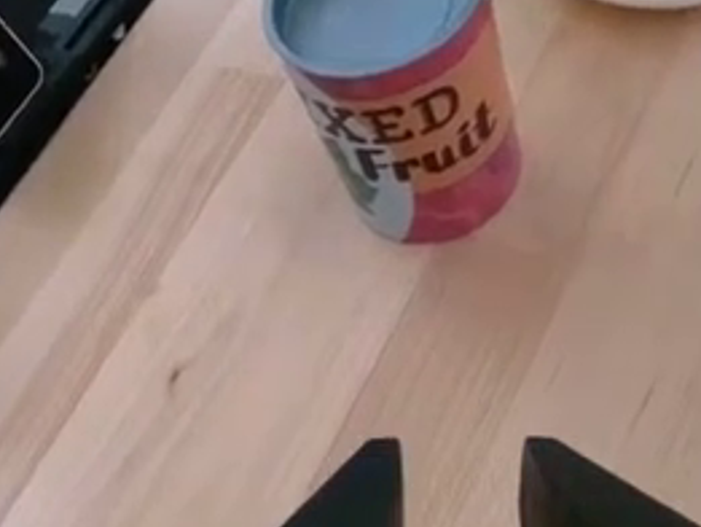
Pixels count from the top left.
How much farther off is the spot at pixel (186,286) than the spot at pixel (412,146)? Approximately 0.066 meters
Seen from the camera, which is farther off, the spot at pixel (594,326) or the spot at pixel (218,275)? The spot at pixel (218,275)
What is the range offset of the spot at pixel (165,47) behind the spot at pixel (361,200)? Approximately 0.102 meters
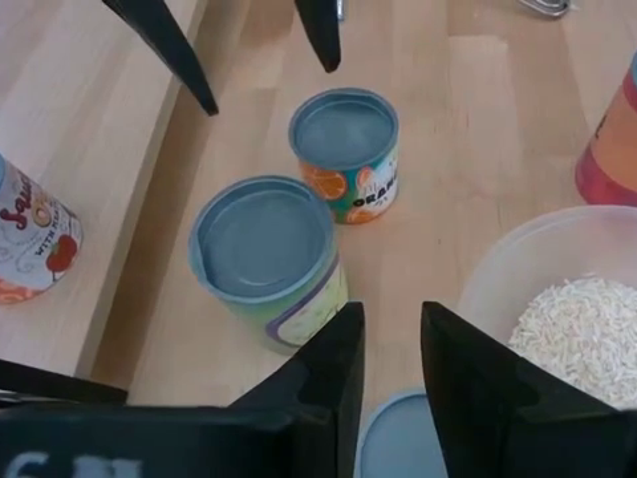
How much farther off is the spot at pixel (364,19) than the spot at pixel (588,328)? Approximately 0.178 meters
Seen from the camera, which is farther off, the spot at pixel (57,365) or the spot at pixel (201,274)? The spot at pixel (57,365)
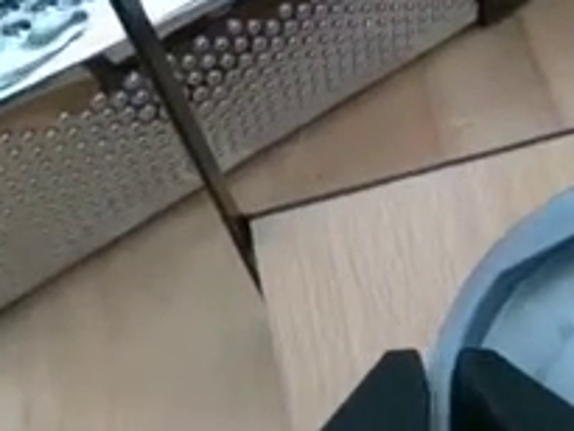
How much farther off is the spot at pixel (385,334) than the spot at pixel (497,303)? Approximately 0.063 meters
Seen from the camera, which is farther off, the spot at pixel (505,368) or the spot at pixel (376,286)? The spot at pixel (376,286)
